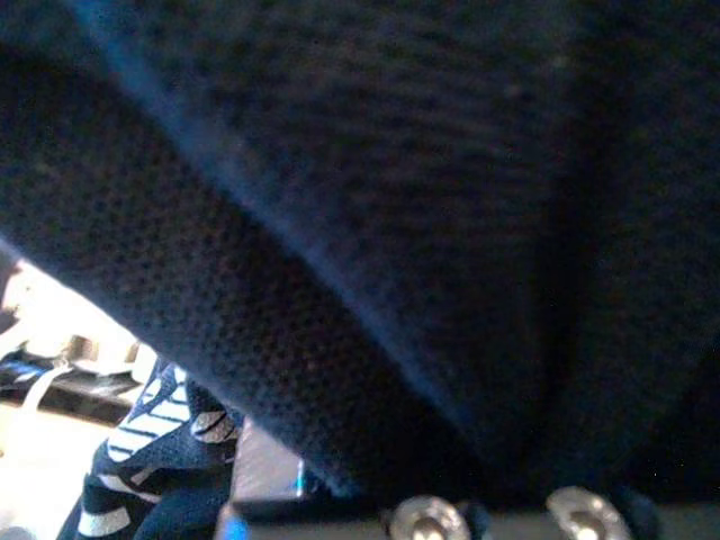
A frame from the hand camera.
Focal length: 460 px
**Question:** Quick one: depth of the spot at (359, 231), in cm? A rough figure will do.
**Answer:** Somewhere near 6 centimetres.

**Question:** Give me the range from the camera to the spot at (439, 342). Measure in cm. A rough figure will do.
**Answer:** I'd say 7 centimetres.

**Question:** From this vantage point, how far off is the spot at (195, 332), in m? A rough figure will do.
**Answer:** 0.06 metres from the camera.

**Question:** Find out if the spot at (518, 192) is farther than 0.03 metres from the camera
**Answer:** Yes

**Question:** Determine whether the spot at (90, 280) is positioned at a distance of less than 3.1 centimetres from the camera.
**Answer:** No

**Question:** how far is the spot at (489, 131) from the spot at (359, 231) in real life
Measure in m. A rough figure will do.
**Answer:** Straight line: 0.02 metres.

